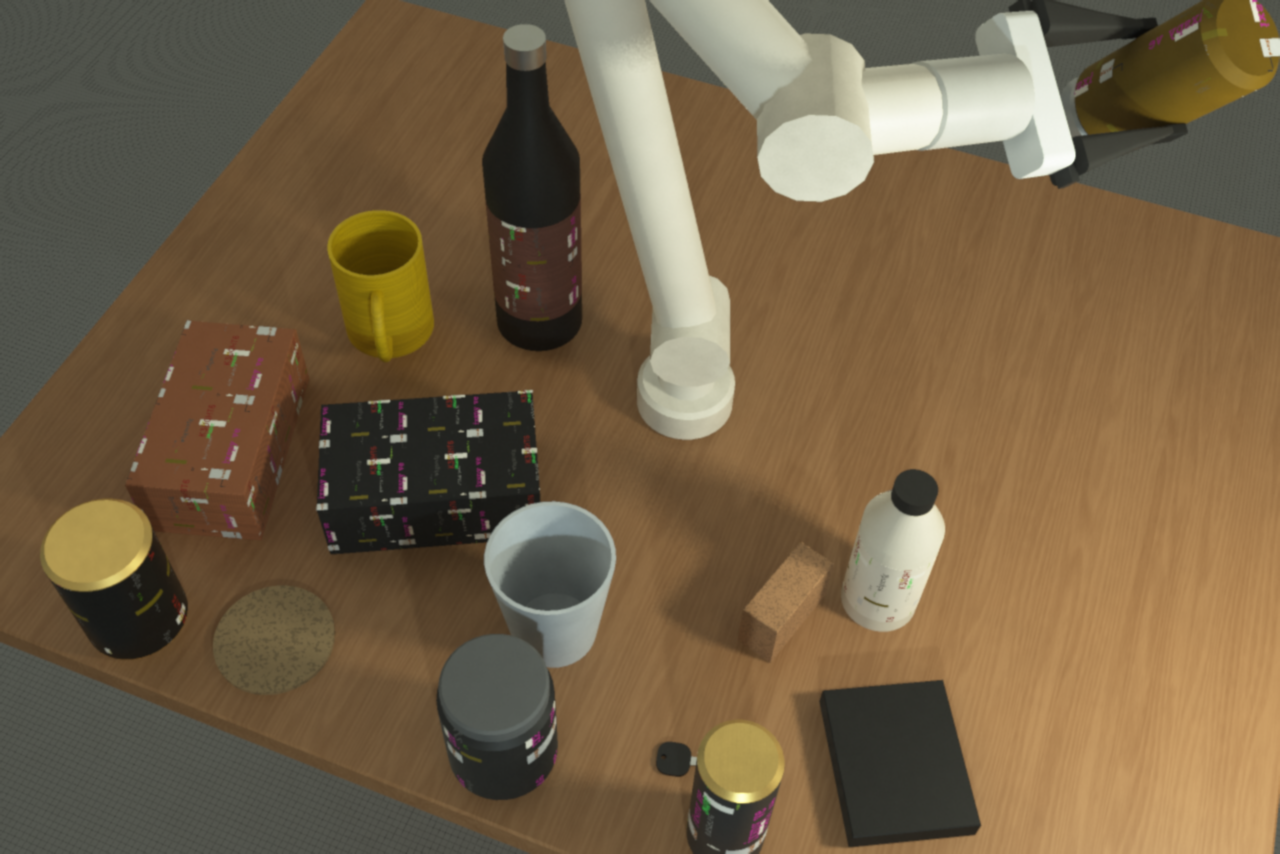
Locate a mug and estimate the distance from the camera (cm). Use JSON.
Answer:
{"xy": [386, 296], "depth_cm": 109.8}

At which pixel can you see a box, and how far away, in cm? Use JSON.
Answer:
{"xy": [424, 470], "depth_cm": 101.3}

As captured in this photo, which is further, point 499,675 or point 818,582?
point 818,582

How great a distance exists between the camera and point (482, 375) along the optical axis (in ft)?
3.78

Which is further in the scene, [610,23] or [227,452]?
[227,452]

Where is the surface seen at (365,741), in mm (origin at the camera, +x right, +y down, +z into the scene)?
(-194, 223, 953)

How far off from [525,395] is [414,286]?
5.62 inches

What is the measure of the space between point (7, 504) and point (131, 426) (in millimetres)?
112

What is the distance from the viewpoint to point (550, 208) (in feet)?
3.40

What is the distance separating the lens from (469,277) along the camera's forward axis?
1.22 metres

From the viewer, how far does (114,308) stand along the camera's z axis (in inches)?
46.69

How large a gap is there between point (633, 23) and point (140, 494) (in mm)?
512

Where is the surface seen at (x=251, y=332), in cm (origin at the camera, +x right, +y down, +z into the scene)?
(-31.4, -7.6, 108.8)

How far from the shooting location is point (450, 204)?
1.27 m

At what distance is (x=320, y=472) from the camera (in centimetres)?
101.0

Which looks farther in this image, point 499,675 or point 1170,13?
point 1170,13

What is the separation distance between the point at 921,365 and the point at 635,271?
270mm

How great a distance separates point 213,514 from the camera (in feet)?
3.35

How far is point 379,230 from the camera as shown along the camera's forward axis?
1.14 meters
